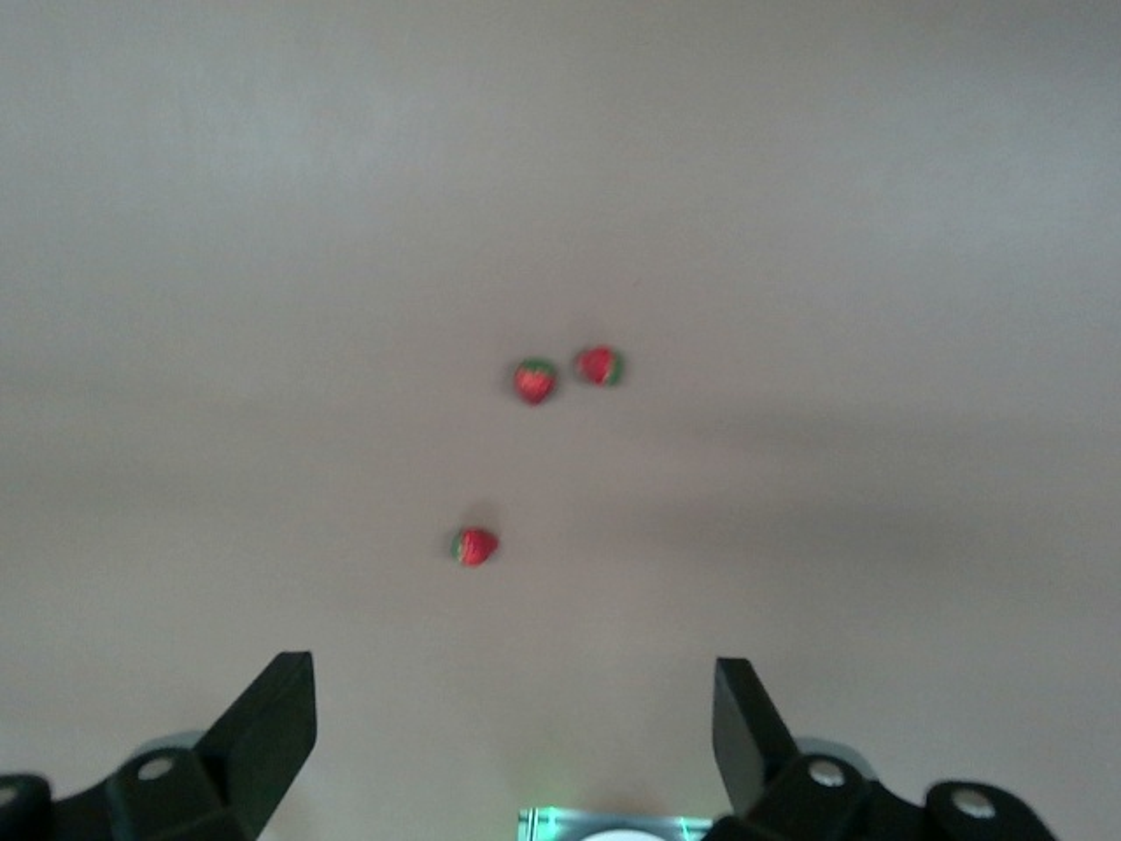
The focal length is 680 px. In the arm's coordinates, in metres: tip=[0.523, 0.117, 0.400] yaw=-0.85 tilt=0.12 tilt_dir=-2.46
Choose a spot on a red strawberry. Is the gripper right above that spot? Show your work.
Red strawberry: pixel (535, 377)
Going straight down, the gripper lands at: (548, 387)
Gap right in the picture: about -0.010 m
Gap up in the picture: about 0.010 m
Picture right, in the arm's axes = (cos(yaw), sin(yaw)) = (cos(-0.85), sin(-0.85)) = (0.660, -0.751)
Picture up, in the arm's axes = (-sin(yaw), cos(yaw)) = (0.751, 0.660)
Move = gap right * picture right + gap up * picture up = -0.010 * (0.660, -0.751) + 0.010 * (0.751, 0.660) = (0.001, 0.014) m
New position = tip + move = (0.523, 0.117) + (0.001, 0.014) = (0.524, 0.131) m
Distance to move = sqrt(0.001^2 + 0.014^2) = 0.014 m
Lined up (within 0.02 m)? 0.014 < 0.02, so yes
